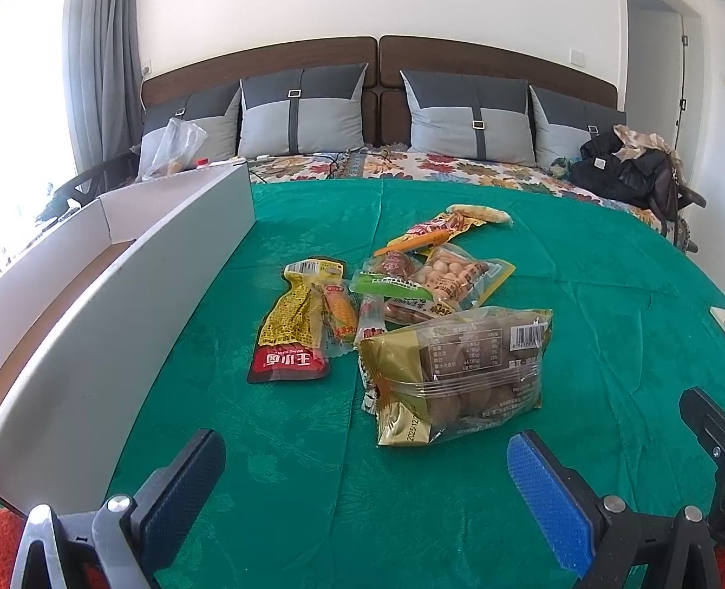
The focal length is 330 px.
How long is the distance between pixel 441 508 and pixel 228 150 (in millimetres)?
1549

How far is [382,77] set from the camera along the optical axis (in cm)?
129.5

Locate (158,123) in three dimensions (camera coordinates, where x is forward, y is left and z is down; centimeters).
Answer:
(126.0, 98.3, -87.4)

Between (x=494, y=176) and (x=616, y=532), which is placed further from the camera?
(x=494, y=176)

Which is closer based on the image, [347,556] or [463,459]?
[347,556]

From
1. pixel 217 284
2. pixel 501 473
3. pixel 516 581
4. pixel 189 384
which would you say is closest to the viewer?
pixel 516 581

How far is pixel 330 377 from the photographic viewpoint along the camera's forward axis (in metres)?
0.242

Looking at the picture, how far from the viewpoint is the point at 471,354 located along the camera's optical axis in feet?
0.577

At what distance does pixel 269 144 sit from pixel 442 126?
722 millimetres

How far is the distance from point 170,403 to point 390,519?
184 millimetres

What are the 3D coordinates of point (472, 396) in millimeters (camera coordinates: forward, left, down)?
(173, -62, 56)

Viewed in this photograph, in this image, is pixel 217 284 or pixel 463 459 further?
pixel 217 284

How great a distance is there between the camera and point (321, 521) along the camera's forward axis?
0.152 m

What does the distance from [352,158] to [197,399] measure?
112.6 cm

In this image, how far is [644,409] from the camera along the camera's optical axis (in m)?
0.194

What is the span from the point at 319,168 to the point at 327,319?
0.916 meters

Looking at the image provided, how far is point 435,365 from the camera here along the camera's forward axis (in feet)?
0.567

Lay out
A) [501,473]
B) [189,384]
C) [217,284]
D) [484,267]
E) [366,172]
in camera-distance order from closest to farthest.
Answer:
1. [501,473]
2. [189,384]
3. [484,267]
4. [217,284]
5. [366,172]

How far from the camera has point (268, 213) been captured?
1.746 ft

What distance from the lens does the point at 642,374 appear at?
22.7cm

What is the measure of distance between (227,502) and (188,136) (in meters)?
1.528

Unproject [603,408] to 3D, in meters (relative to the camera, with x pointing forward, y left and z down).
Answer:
(0.202, -0.192, 0.084)

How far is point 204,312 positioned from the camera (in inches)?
12.42
